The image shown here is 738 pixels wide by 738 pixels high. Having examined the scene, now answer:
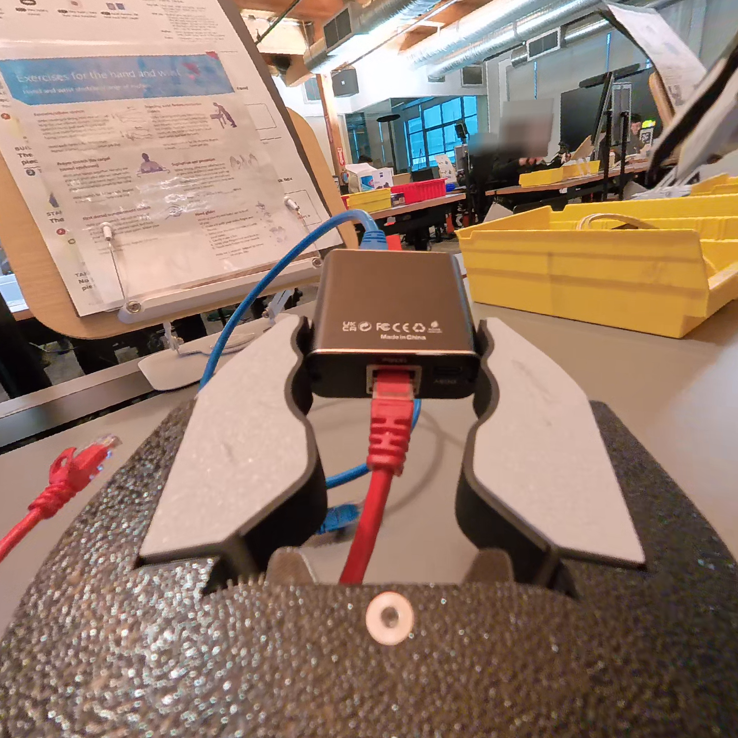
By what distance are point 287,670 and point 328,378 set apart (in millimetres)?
79

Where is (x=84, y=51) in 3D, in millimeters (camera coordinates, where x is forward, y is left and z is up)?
(414, 299, 336)

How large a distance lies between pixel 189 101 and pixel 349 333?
19.24 inches

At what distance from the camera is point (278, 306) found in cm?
55.9

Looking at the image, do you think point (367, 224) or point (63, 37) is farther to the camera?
point (63, 37)

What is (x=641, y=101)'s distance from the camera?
14.523 ft

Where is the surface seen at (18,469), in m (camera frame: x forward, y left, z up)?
(0.357, 0.300, -0.085)

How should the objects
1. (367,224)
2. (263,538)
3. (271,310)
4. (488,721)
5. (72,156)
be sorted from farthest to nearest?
1. (271,310)
2. (72,156)
3. (367,224)
4. (263,538)
5. (488,721)

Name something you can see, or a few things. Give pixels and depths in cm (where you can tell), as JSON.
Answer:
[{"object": "small black switch", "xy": [394, 306], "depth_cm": 12.3}, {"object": "blue ethernet cord", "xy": [271, 276]}, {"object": "red ethernet cord", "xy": [384, 456]}]

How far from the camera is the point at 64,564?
0.206 ft

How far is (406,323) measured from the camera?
118 mm

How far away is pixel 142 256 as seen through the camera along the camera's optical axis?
15.66 inches

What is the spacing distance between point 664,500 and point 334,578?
0.171m

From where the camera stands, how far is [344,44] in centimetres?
473.1

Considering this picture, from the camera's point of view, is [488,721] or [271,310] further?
[271,310]

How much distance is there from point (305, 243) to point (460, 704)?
0.226m

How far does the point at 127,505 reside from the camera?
0.231ft

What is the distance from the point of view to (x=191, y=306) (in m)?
0.406
